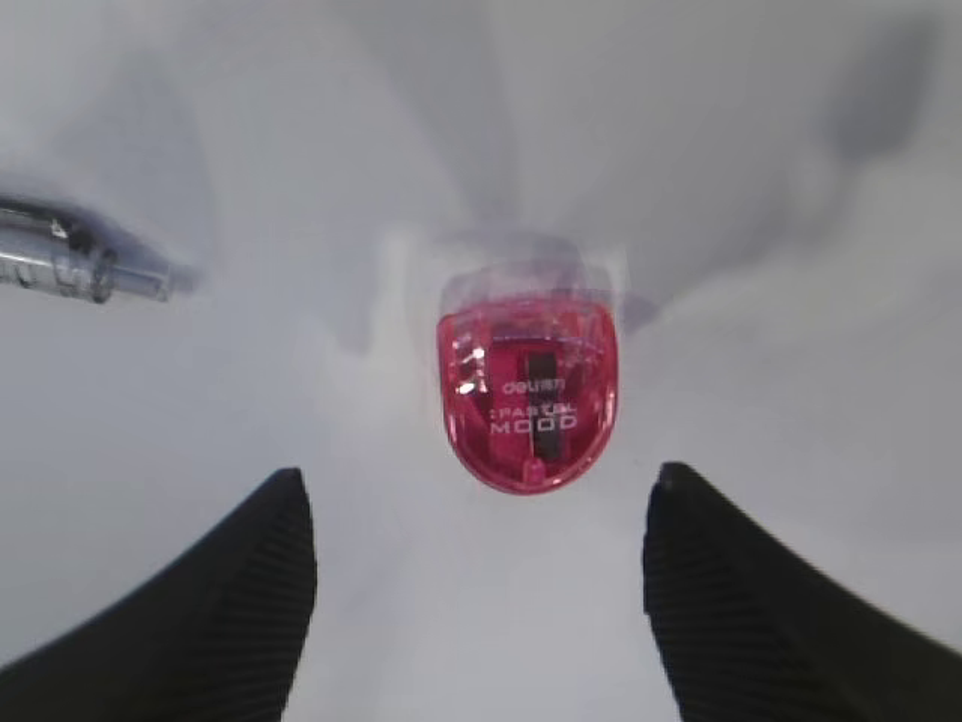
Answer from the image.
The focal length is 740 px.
To point right at the sharpener seen at (x=529, y=394), I need to shift 1.1 centimetres right and 0.1 centimetres up.
